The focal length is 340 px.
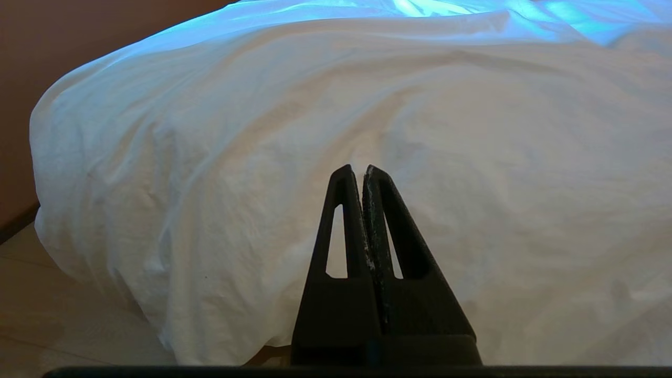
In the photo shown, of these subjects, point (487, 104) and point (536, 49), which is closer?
point (487, 104)

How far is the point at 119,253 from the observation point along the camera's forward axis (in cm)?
45.4

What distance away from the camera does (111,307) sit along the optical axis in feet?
2.86

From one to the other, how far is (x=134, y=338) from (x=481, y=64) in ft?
3.01

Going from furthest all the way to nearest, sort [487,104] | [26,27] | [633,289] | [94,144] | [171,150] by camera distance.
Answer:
1. [26,27]
2. [94,144]
3. [171,150]
4. [487,104]
5. [633,289]

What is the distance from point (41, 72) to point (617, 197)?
1549mm

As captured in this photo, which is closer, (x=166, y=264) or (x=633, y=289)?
(x=633, y=289)

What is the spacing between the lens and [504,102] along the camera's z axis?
14.49 inches

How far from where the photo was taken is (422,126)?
359mm

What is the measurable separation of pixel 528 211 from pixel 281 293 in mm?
252

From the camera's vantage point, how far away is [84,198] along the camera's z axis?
1.498ft

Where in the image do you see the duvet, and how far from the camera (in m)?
(336, 115), 0.379 m

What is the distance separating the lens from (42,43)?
113.4cm

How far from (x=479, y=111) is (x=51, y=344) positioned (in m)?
1.05

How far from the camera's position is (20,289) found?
925 mm

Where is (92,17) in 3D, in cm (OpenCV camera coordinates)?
(-93.1, -65.7, 129.8)

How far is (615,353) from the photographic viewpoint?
0.947ft

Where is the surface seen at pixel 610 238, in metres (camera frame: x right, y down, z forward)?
(0.243, 0.044, 0.296)
